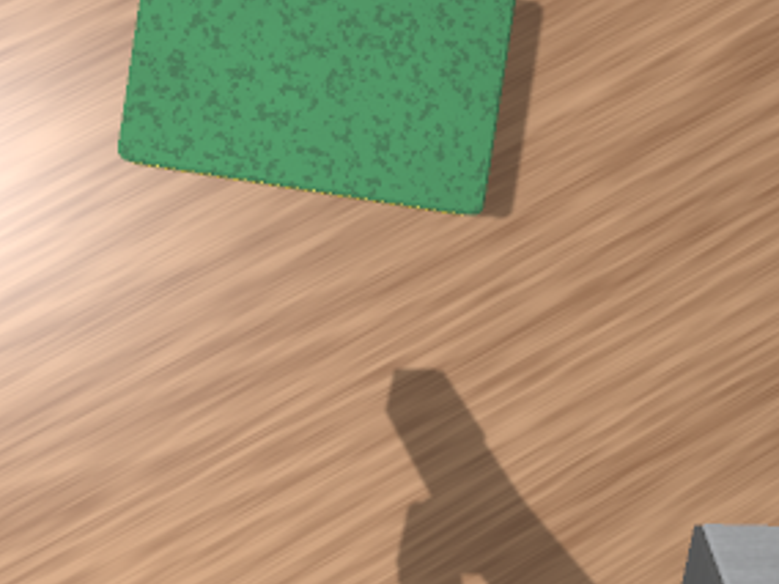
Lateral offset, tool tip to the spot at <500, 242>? Right 4.0 cm.
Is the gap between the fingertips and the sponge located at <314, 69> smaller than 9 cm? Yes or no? No.
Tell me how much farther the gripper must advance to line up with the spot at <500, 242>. 18.4 cm.
